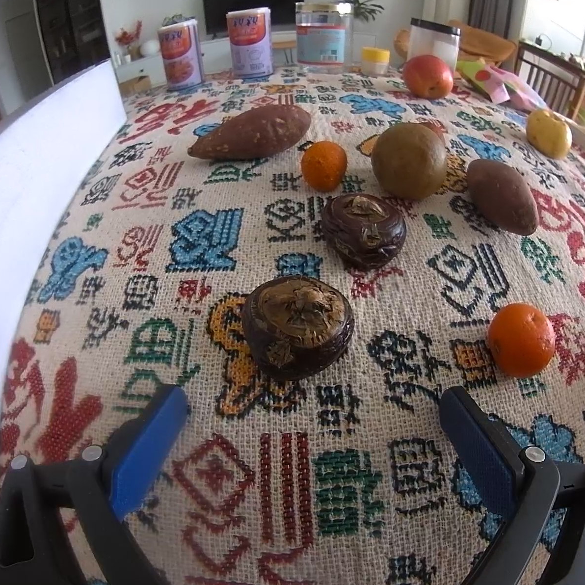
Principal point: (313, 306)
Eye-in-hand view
Give me the signed offset of the red apple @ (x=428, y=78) from the camera along each of the axes x right, y down, z forward, in m.
Answer: (0.146, -0.280, 0.282)
